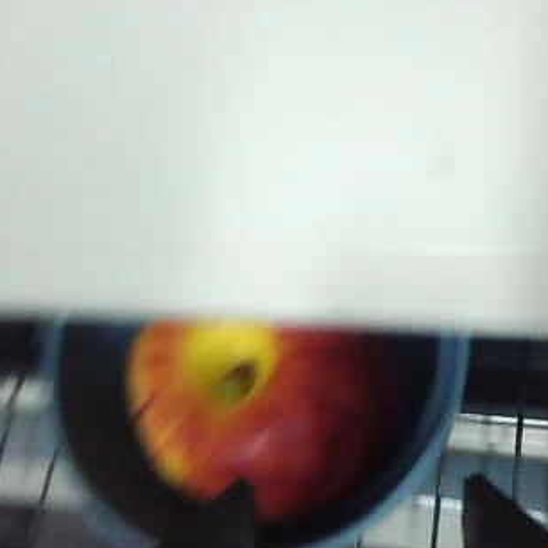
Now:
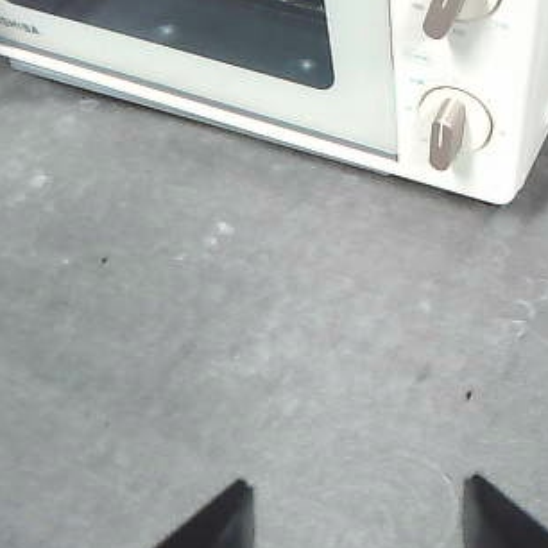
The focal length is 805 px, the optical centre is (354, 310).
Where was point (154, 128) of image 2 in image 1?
hidden
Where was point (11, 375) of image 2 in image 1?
out of view
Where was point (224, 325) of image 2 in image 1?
out of view
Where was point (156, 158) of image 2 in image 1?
hidden
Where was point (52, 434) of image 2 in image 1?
out of view
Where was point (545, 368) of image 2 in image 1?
out of view
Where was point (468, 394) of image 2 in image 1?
out of view
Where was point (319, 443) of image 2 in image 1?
out of view
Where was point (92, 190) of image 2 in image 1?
out of view
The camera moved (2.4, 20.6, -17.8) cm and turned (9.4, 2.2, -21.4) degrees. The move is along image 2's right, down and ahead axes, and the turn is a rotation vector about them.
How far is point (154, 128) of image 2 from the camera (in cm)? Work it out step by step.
Match in image 1: hidden, so can't triangulate
Depth by eye ≈ 50.6 cm
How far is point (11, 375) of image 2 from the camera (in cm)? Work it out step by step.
Match in image 1: out of view, so can't triangulate
Depth by eye ≈ 41.5 cm
